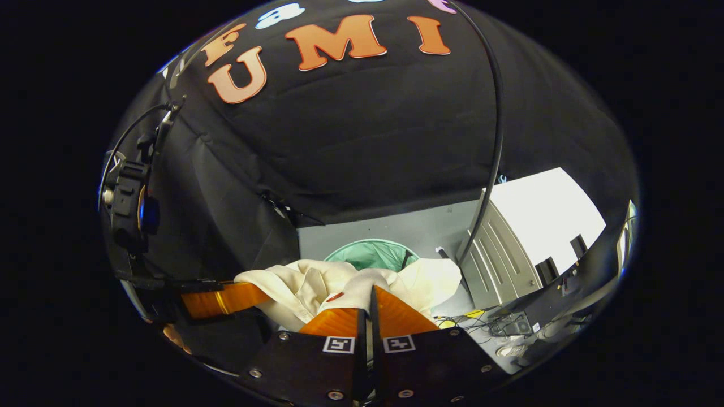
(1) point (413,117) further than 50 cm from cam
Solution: Yes.
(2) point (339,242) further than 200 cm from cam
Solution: No.
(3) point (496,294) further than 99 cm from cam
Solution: No.
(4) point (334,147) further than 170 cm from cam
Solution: No.
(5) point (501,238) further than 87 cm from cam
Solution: No.
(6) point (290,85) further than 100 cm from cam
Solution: No.
